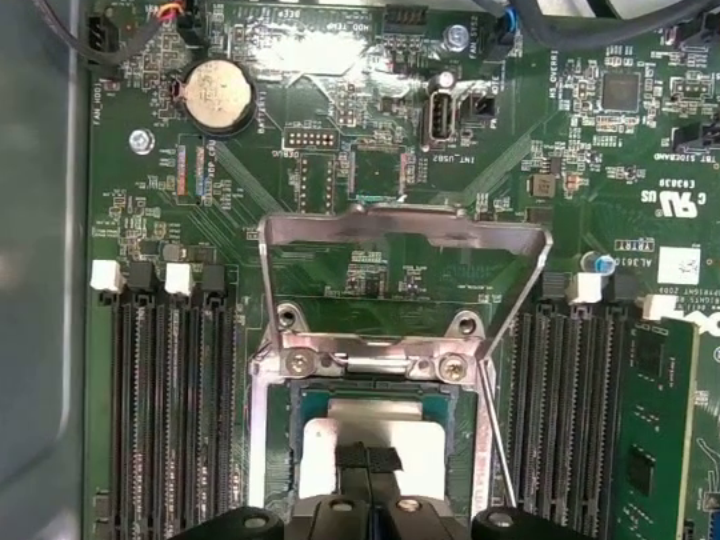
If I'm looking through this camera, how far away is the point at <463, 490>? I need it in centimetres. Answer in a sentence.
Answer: The distance from the camera to the point at <463, 490> comes out to 16.9 cm.
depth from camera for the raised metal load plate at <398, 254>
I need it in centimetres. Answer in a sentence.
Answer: From the look of it, the raised metal load plate at <398, 254> is 16.6 cm from the camera.
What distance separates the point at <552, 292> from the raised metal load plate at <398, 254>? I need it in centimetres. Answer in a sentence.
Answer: The segment joining the point at <552, 292> and the raised metal load plate at <398, 254> has a length of 4.6 cm.
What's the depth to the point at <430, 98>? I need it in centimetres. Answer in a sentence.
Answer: Along the camera's viewing axis, the point at <430, 98> is 15.0 cm out.
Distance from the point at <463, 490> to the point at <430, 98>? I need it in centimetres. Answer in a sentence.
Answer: The real-world distance between the point at <430, 98> and the point at <463, 490> is approximately 12.1 cm.
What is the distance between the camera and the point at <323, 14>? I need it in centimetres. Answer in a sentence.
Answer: From where the picture was taken, the point at <323, 14> is about 16.0 cm away.
